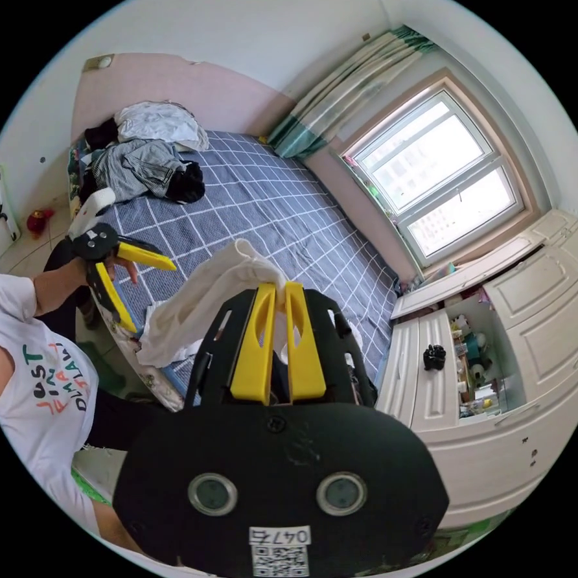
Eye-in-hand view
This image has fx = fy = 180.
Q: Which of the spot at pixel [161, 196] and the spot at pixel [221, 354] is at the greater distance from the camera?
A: spot at pixel [161, 196]
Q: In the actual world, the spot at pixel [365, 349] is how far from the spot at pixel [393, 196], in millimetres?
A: 1948
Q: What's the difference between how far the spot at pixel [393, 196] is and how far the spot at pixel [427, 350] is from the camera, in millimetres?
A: 889
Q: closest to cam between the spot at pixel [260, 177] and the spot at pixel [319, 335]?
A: spot at pixel [319, 335]
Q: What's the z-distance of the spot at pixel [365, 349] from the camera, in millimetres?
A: 1259
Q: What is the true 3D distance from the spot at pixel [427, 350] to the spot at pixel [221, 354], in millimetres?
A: 1493
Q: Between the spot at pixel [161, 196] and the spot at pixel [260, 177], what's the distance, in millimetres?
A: 889
